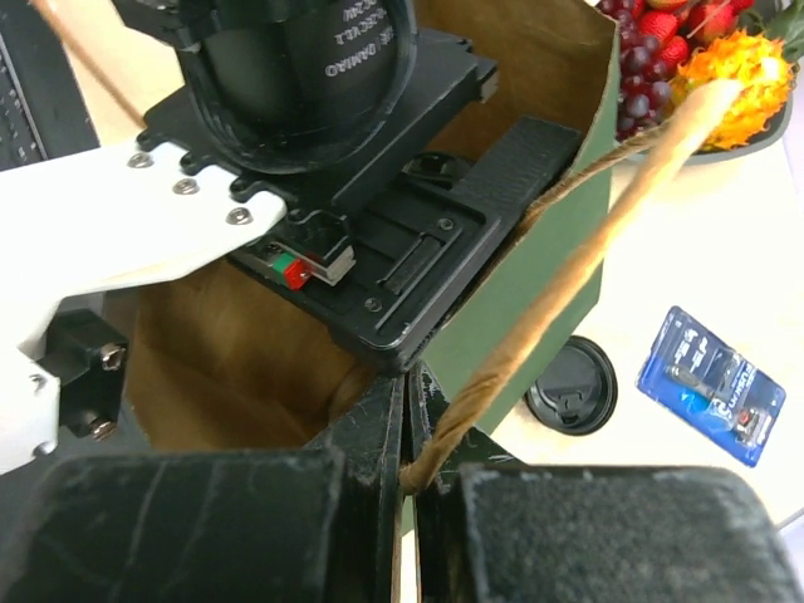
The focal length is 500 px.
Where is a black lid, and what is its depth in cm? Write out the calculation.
Location: (573, 398)
Edges: (550, 427), (606, 357)
Size in the image = √((606 - 550)² + (427 - 357)²) = 90 px
Physical size ≈ 8.8 cm
Depth = focal length × physical size / size in the image = 500 × 8.8 / 90 = 48.9 cm
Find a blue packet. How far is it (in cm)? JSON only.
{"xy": [694, 373], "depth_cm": 53.5}
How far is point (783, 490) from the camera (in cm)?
57.8
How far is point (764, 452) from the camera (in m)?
0.569
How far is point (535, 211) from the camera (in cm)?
13.8
